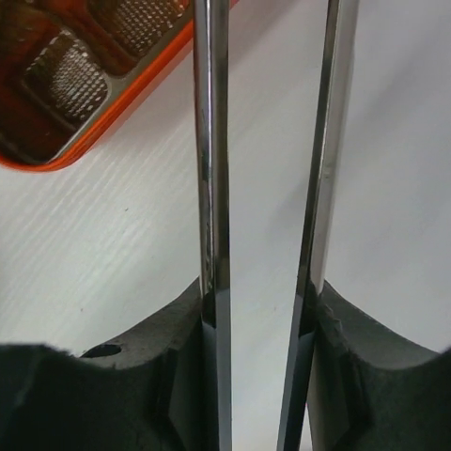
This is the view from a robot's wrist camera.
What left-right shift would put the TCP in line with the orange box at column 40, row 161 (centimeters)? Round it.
8 cm to the left to line up with the orange box at column 40, row 161.
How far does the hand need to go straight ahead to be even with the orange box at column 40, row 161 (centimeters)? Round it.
Around 3 cm forward.
